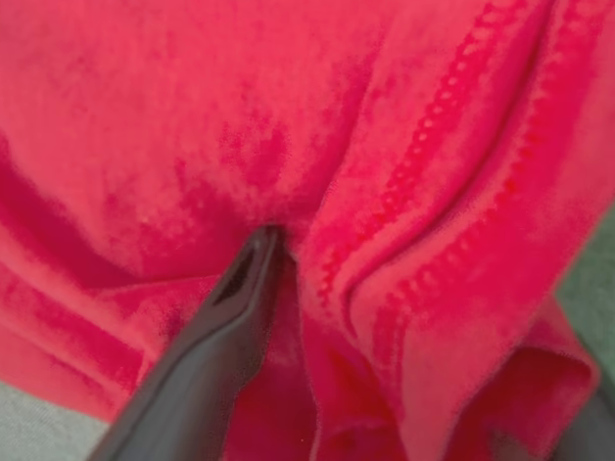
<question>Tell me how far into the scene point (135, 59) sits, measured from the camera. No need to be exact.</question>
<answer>Maybe 4 inches.</answer>
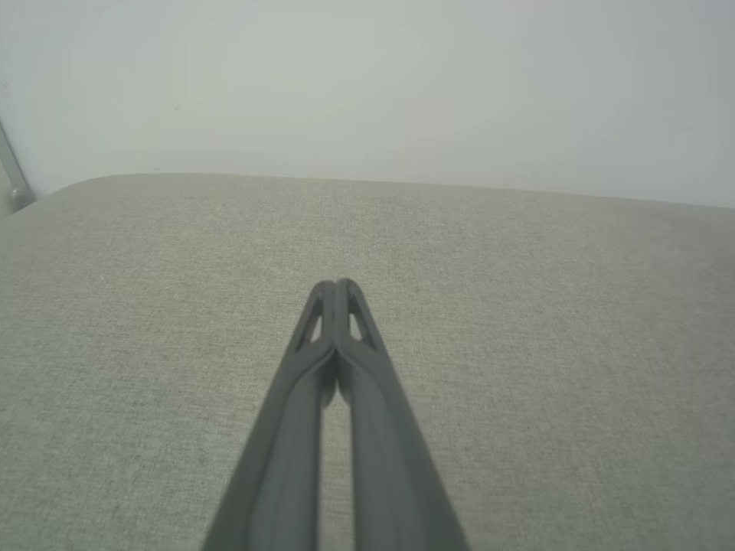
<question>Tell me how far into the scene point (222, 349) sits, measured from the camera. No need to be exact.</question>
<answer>Maybe 9 inches.</answer>
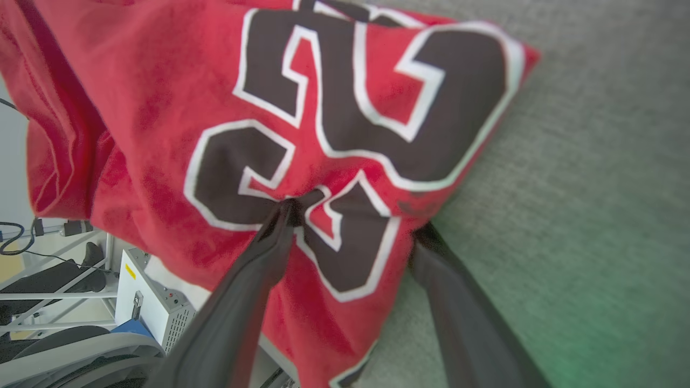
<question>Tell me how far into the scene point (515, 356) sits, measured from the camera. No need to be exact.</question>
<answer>Maybe 2 inches.</answer>
